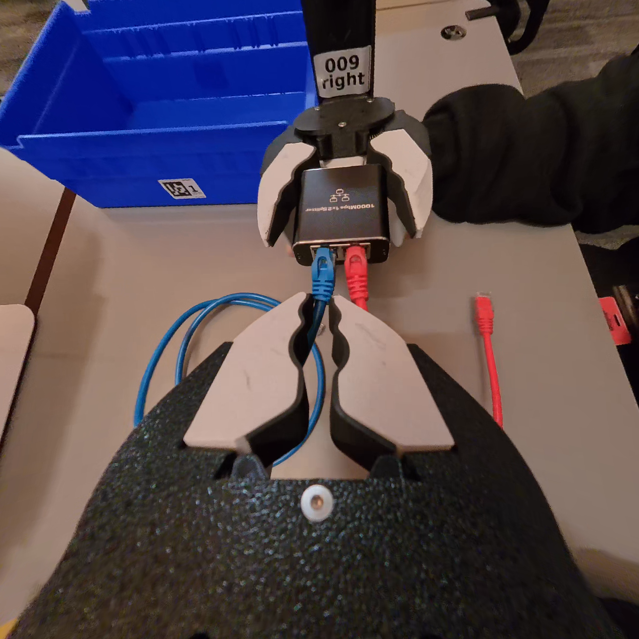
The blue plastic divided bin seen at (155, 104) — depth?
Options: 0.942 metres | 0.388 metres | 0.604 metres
0.388 metres
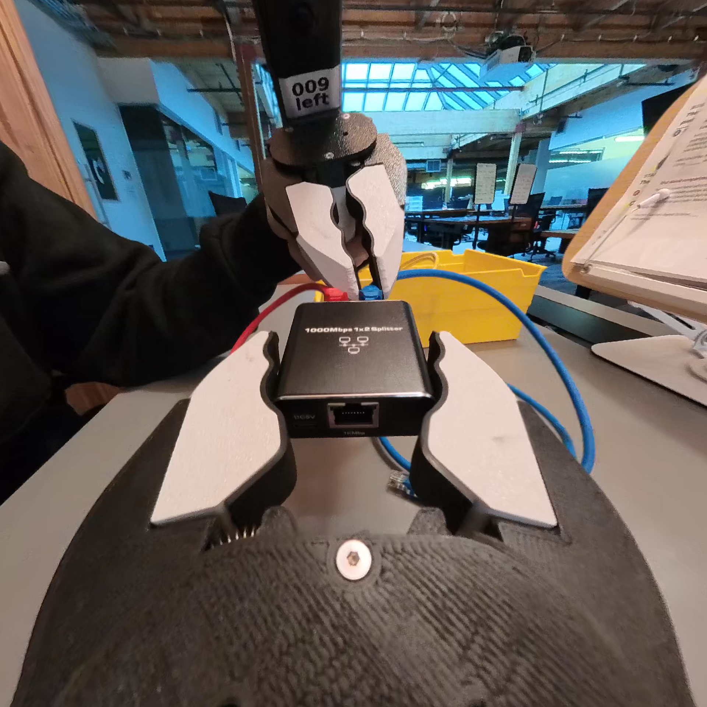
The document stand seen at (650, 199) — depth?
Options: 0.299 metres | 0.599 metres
0.299 metres
